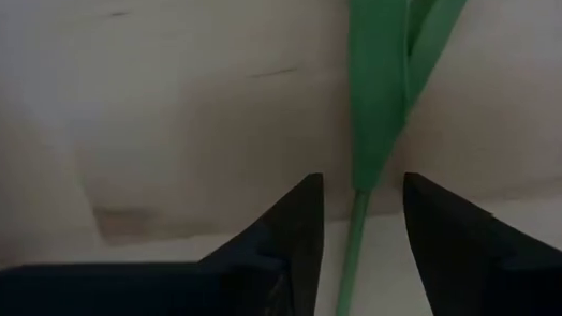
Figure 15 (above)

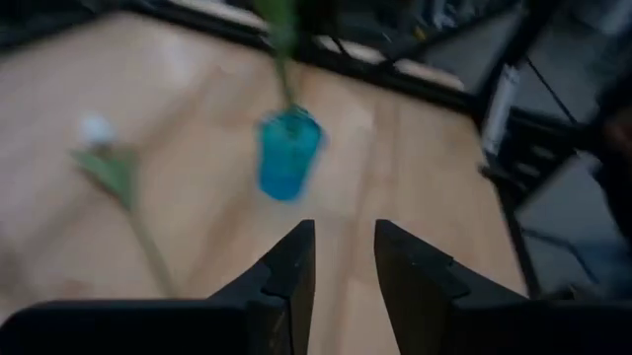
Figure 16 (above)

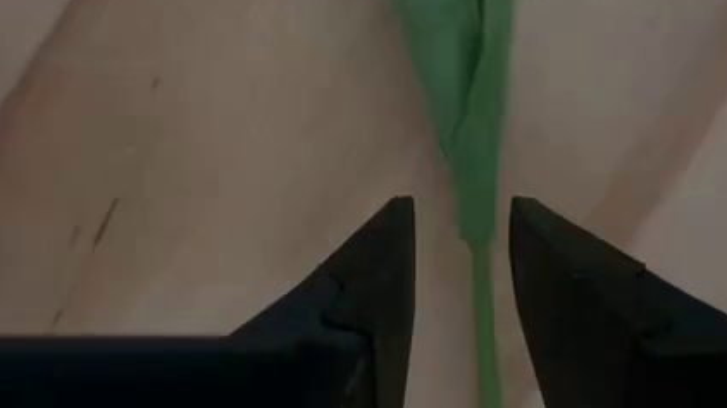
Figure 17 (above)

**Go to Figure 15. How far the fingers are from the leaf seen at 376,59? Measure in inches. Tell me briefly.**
Around 1.6 inches, I'd say.

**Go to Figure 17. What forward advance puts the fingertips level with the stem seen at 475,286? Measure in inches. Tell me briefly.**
Close to 0.6 inches.

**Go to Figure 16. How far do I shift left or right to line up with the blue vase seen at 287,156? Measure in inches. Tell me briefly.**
Probably 1.6 inches left.

